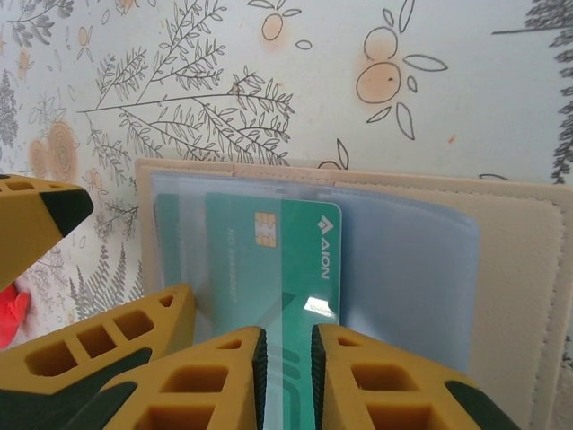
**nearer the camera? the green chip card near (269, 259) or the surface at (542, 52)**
the surface at (542, 52)

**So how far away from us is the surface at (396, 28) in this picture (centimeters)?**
around 9.2 cm

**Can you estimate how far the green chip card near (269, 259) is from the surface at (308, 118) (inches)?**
around 1.9 in

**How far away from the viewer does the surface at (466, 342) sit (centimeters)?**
around 9.2 cm

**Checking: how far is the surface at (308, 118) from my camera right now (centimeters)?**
around 11.2 cm

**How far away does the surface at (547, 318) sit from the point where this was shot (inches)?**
around 3.2 in

